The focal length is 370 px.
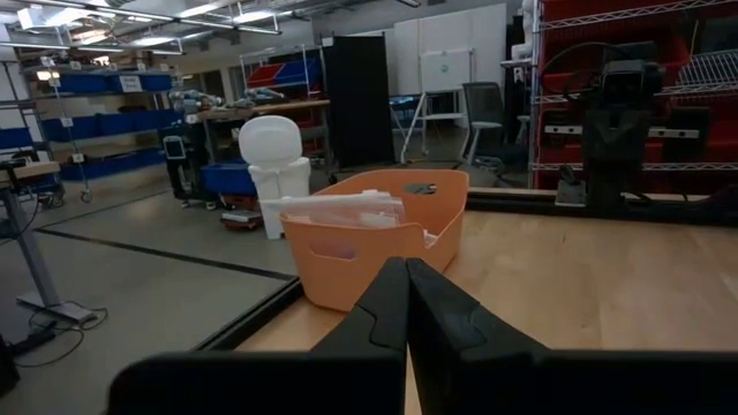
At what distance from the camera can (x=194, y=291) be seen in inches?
84.05

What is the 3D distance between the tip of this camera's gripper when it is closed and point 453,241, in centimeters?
44.3

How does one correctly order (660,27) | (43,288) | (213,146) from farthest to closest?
(213,146)
(43,288)
(660,27)

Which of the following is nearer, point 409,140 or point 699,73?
point 699,73

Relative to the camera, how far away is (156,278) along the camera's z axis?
7.674ft

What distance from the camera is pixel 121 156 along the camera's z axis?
14.070ft

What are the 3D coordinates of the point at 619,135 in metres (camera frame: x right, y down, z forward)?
(0.311, -0.094, 0.463)

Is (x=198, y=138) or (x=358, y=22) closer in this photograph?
(x=198, y=138)

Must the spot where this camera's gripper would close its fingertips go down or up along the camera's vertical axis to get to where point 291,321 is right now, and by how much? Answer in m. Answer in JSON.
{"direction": "down", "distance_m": 0.115}

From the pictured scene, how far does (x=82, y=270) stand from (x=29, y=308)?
0.428 m

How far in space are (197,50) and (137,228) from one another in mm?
3243

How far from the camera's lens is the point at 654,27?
1.588 m

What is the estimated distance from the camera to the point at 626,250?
1.784ft

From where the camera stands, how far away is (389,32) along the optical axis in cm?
464.6

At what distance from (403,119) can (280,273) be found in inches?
126.78

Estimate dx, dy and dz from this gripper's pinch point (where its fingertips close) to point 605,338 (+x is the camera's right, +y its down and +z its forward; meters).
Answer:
(0.226, 0.110, 0.263)

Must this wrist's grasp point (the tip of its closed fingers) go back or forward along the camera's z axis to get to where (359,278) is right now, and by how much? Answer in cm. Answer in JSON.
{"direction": "forward", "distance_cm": 31.1}

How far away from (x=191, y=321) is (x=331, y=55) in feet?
10.626

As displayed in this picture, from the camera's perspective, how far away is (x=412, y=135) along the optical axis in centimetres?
483.0

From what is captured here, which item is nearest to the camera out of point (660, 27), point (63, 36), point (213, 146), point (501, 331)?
point (501, 331)

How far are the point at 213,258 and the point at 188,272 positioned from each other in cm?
18.9

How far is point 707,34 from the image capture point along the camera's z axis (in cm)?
164.4

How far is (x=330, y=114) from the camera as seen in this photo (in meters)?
4.111

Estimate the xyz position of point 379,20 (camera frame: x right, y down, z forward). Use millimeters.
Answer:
(116, -2580, 5032)

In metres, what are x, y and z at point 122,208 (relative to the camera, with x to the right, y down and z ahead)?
(-2.685, -0.027, 3.997)

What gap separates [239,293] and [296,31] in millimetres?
4679
